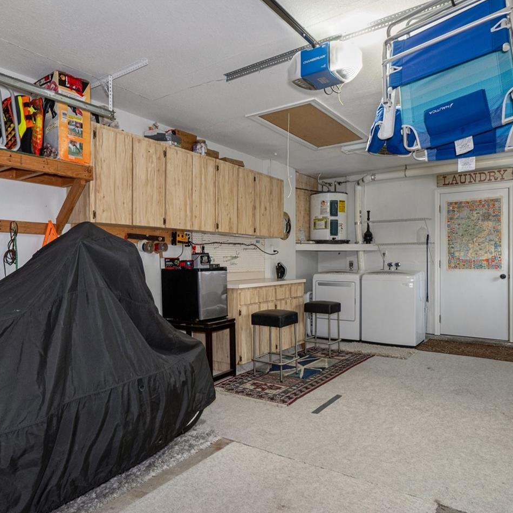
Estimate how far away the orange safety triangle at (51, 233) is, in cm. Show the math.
Edges: (49, 220), (44, 245)
Physical span ~ 20.4 cm
Span in pixels = sqrt((49 - 44)**2 + (245 - 220)**2) = 25 px
Focal length ~ 410 px
Distance = focal length * physical span / span in pixels = 410 * 20.4 / 25 = 334.6 cm
